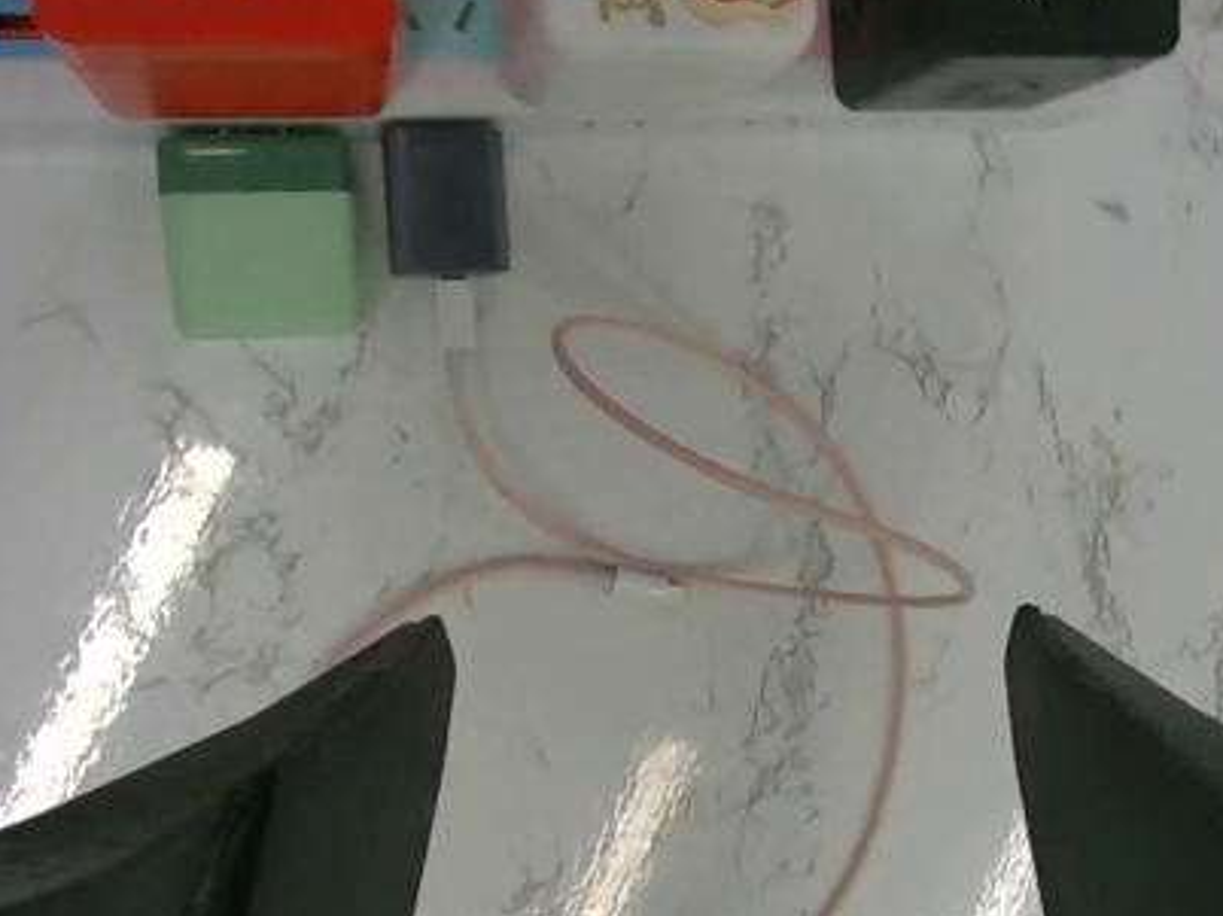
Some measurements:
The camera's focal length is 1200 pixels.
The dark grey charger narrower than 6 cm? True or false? true
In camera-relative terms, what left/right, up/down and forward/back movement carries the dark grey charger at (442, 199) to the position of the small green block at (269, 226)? left by 3.6 cm, down by 0.9 cm, back by 1.2 cm
